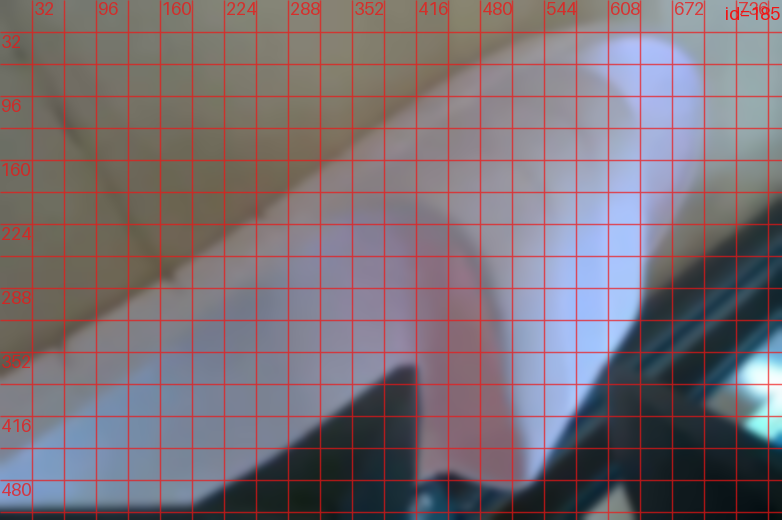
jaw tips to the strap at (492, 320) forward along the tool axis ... 3.0 centimeters
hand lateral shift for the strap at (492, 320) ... left 0.6 centimeters
